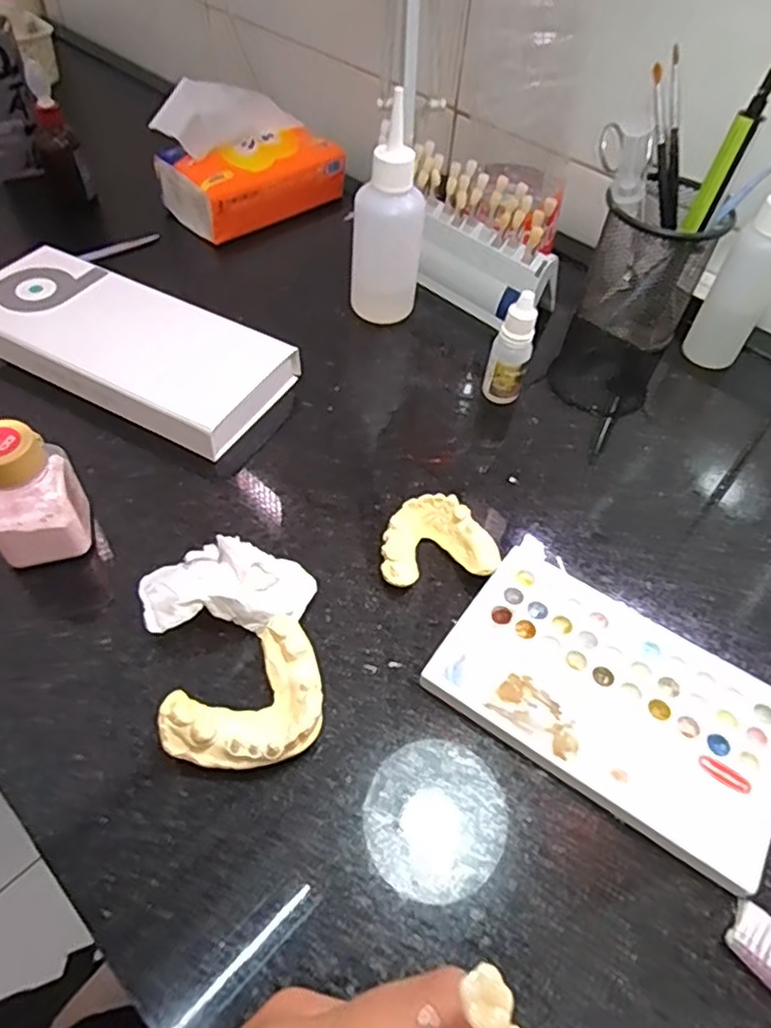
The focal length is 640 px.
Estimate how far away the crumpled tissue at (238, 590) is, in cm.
31.8
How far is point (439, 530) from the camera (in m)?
0.334
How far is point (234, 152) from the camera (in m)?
0.617
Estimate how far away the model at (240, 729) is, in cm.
27.8
